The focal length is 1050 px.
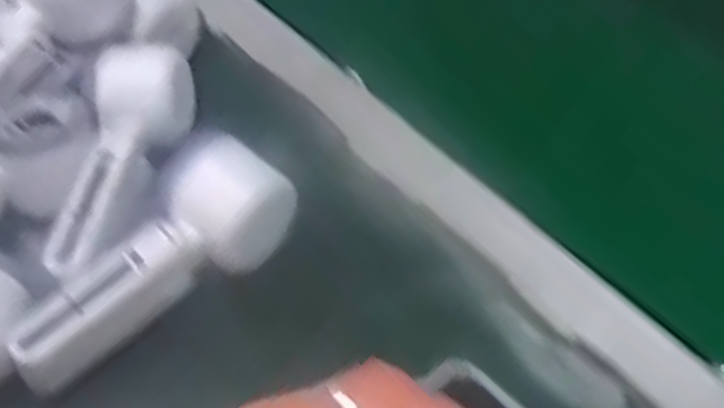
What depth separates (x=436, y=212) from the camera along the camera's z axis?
0.57 metres

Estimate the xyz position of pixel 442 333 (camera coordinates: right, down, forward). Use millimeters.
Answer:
(39, 64, 530)

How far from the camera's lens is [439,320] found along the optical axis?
0.53m

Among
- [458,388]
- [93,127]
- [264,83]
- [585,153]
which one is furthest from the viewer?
[585,153]

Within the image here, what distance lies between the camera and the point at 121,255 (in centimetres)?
50.1

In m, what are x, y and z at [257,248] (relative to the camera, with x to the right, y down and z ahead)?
(-0.054, 0.023, 0.542)

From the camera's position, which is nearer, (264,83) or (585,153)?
(264,83)

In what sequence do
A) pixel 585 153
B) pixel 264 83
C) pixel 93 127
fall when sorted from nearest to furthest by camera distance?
pixel 93 127 < pixel 264 83 < pixel 585 153

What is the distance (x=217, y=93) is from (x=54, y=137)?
138 millimetres

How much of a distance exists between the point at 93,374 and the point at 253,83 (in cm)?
22.9

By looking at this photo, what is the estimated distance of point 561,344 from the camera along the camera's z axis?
1.727 ft

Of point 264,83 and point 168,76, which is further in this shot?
point 264,83

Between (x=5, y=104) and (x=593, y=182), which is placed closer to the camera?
(x=5, y=104)

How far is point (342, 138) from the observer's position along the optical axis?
592mm

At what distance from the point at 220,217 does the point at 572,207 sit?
0.30 m

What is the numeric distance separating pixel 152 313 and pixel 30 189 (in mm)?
93

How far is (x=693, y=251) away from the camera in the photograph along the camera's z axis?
773 millimetres

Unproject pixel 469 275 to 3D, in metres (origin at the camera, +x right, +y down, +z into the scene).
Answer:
(0.054, 0.037, 0.550)

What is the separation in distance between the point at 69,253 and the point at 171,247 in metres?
0.05

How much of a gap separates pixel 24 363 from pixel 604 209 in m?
0.42

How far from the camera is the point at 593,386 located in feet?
1.68

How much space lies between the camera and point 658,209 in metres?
0.76

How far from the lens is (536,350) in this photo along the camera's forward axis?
0.53 m
